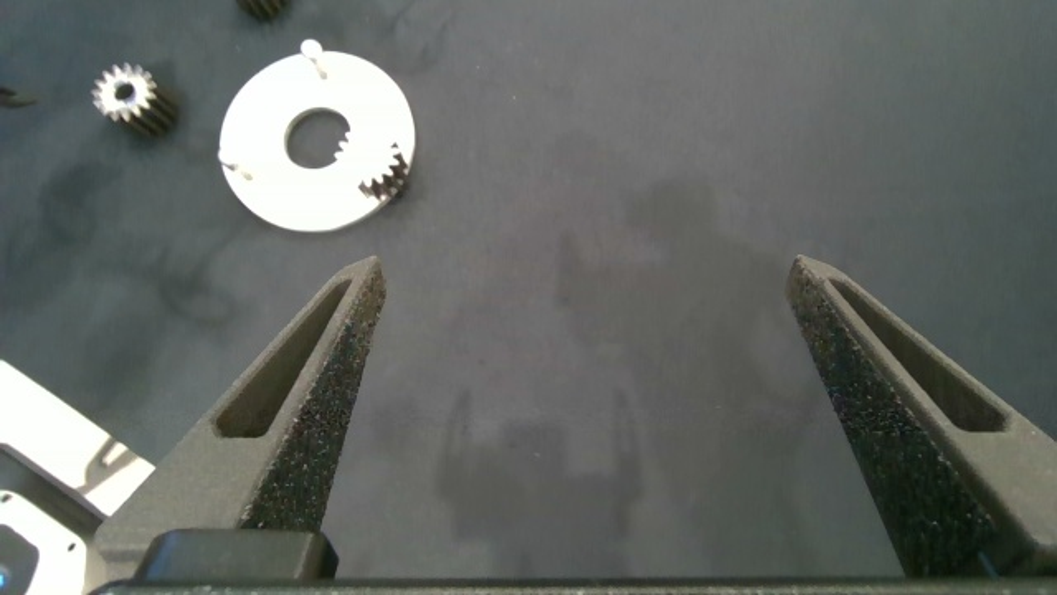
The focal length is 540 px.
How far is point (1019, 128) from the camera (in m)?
0.399
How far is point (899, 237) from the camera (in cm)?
38.1
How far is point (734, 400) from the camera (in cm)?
35.7
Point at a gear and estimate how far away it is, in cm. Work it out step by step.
Pixel: (129, 99)
Edges: (115, 121), (154, 82)
Size in the image = sqrt((154 - 115)**2 + (121 - 82)**2) = 55 px
True size ~ 3.8 cm
Depth = focal length * true size / size in the image = 540 * 3.8 / 55 = 37.3 cm
